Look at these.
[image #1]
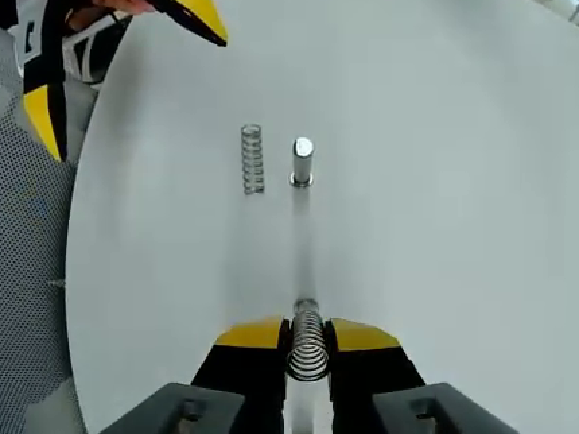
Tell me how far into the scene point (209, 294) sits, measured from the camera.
0.192 meters

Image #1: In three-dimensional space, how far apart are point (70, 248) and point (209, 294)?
0.143 meters

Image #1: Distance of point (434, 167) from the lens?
0.216 meters

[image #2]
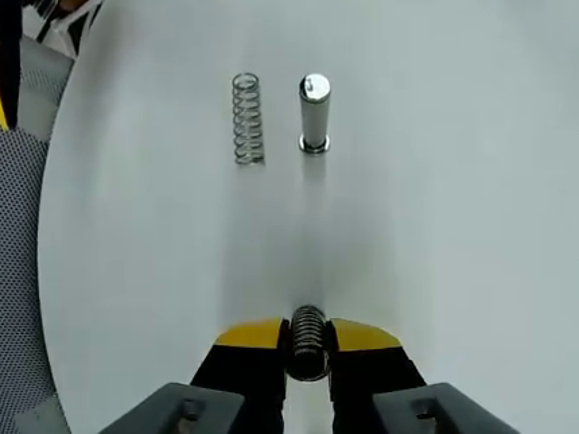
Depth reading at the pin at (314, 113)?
0.105 meters

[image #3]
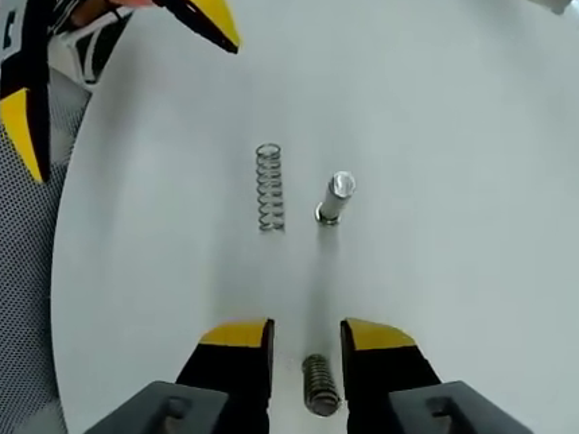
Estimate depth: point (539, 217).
0.177 meters

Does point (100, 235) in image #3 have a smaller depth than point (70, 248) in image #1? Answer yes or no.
yes

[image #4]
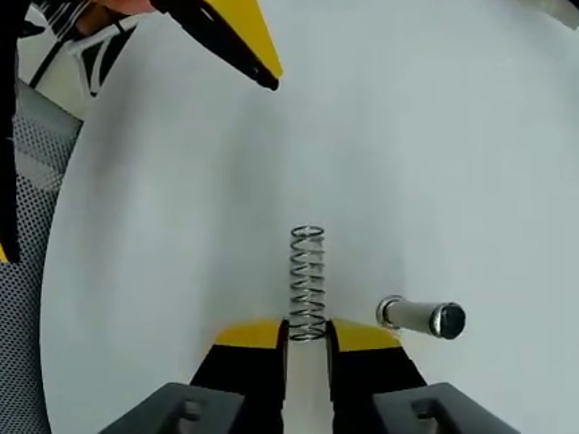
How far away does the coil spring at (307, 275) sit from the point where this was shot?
0.133 meters

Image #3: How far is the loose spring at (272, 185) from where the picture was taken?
0.184 meters

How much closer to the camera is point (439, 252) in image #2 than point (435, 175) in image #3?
0.048 meters

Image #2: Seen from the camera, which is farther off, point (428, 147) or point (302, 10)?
point (302, 10)

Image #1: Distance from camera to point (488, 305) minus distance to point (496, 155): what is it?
-0.033 meters

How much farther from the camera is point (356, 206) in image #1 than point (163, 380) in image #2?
0.074 meters

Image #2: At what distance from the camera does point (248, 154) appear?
0.155 meters

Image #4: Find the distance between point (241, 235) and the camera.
0.141 meters

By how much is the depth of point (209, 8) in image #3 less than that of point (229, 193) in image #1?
0.089 meters

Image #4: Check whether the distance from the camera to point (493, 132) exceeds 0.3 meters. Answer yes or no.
no

